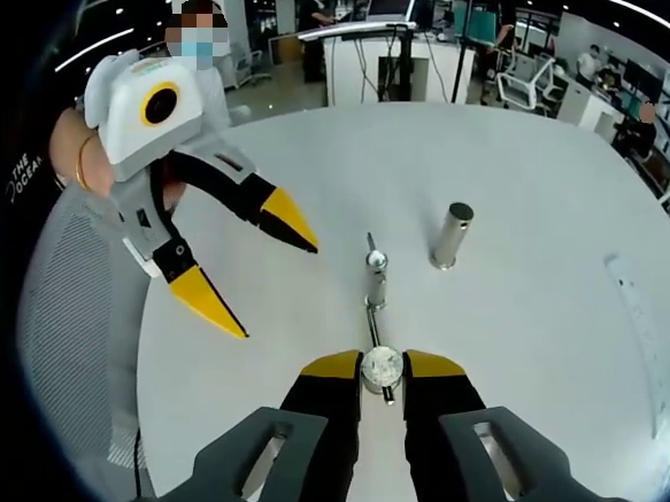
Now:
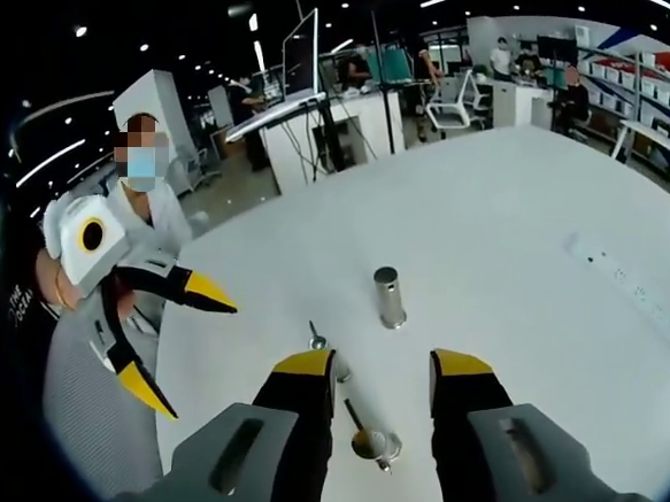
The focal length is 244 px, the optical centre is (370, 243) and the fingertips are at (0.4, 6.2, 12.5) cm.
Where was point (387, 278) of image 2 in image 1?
[463, 215]
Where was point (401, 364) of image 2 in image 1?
[439, 308]
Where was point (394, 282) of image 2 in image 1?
[469, 221]
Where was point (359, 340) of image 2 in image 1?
[403, 269]
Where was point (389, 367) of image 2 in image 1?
[426, 306]
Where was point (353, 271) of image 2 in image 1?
[410, 199]
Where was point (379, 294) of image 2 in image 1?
[446, 229]
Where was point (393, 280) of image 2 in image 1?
[468, 219]
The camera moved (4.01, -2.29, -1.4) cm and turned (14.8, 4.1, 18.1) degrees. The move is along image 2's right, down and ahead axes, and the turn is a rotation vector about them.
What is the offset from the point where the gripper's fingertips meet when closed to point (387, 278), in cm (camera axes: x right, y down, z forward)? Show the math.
In image 1: (463, 215)
Lens distortion: too large to triangulate
Estimated depth ~ 18.7 cm
Right of the camera = (x - centre x) * depth / focal length = (387 - 370) * 18.7 / 244 = 1.3 cm
Down from the camera = (y - centre y) * depth / focal length = (278 - 243) * 18.7 / 244 = 2.7 cm
Offset = (right, down, depth) - fingertips = (1.3, 2.7, 18.7) - (0.4, 6.2, 12.5) = (0.9, -3.5, 6.2) cm
Would closing now pinch that exact spot? no
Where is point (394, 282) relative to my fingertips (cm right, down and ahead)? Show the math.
In image 1: (469, 221)
Lens distortion: too large to triangulate
Estimated depth ~ 18.5 cm
Right of the camera = (x - centre x) * depth / focal length = (394 - 370) * 18.5 / 244 = 1.8 cm
Down from the camera = (y - centre y) * depth / focal length = (282 - 243) * 18.5 / 244 = 3.0 cm
Offset = (right, down, depth) - fingertips = (1.8, 3.0, 18.5) - (0.4, 6.2, 12.5) = (1.4, -3.2, 6.0) cm
Would closing now pinch that exact spot? no
